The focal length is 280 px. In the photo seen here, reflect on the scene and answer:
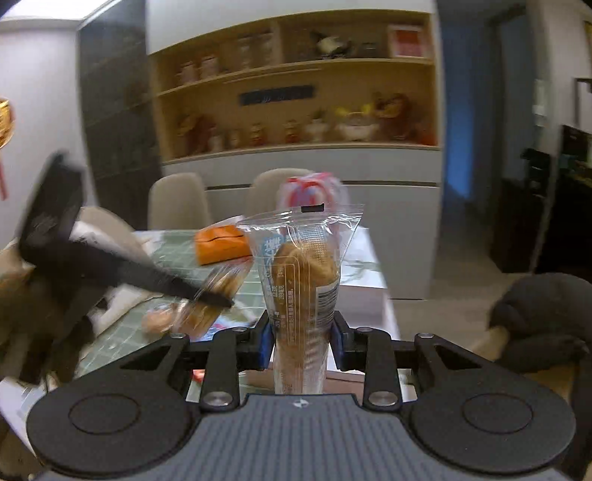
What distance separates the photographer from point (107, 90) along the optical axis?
58.85 inches

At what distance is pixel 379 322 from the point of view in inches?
19.16

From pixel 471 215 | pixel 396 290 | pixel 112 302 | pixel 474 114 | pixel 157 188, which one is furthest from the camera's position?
pixel 471 215

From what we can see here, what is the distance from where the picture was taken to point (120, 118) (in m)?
1.572

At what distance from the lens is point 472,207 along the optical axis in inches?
113.78

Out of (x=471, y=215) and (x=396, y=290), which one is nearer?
(x=396, y=290)

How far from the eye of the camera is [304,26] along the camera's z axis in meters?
1.263

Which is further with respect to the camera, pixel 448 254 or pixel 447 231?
pixel 447 231

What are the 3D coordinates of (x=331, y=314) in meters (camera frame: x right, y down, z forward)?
(0.014, 0.030, 0.112)

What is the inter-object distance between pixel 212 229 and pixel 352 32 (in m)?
1.381

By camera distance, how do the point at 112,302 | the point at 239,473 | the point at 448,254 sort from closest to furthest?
1. the point at 239,473
2. the point at 112,302
3. the point at 448,254

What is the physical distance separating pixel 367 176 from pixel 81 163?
2.127 metres

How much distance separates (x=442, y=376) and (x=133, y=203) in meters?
2.168

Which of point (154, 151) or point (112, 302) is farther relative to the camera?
point (154, 151)

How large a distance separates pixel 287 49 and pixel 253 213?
3.257 ft

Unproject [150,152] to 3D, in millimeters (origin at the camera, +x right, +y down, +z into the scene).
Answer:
(-985, -599, 1645)

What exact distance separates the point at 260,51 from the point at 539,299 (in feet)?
5.754

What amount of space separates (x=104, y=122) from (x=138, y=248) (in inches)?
61.46

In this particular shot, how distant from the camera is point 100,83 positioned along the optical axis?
4.839 ft

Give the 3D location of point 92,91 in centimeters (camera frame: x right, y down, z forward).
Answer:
(-159.1, -117.7, 151.1)

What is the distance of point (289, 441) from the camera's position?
0.043 m

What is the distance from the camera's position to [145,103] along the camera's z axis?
1511mm

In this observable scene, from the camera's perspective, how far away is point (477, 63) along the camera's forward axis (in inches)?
80.08
